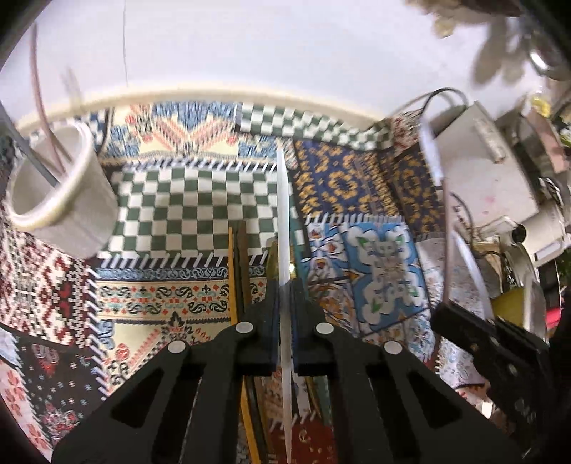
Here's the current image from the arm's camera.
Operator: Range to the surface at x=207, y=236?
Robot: approx. 193 mm
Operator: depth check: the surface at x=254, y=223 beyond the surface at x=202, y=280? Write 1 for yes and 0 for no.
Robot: 1
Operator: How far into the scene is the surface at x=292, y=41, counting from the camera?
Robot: approx. 187 mm
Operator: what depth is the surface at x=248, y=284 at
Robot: approx. 188 mm
